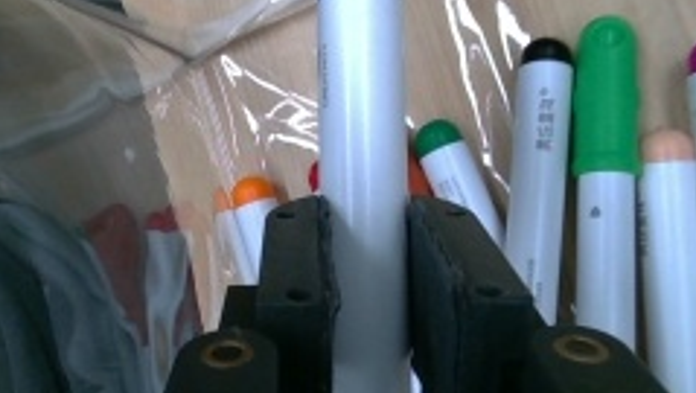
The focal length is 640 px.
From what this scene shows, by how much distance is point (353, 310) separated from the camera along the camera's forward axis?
10.6cm

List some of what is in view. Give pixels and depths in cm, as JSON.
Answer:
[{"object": "blue-capped marker", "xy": [362, 147], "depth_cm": 11.4}]

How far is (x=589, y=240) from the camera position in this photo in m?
0.173

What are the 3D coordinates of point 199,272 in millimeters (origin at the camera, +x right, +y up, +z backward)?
(-54, -27, -227)

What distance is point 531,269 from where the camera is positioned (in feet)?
0.577

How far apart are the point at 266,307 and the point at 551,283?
119mm

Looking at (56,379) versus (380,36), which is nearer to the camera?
(380,36)

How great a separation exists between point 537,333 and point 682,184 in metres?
0.120

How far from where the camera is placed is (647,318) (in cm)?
17.6

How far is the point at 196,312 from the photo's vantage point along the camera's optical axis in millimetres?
228

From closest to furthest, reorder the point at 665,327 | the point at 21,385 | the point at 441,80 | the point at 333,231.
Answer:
the point at 333,231, the point at 665,327, the point at 441,80, the point at 21,385

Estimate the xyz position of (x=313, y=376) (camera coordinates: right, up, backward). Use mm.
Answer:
(-4, -22, -77)

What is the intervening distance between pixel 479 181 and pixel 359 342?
0.332ft

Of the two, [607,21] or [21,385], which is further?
[21,385]

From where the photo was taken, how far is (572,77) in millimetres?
187

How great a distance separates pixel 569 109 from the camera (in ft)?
0.610

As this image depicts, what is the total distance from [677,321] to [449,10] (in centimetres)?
11.3

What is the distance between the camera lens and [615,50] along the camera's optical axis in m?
0.181
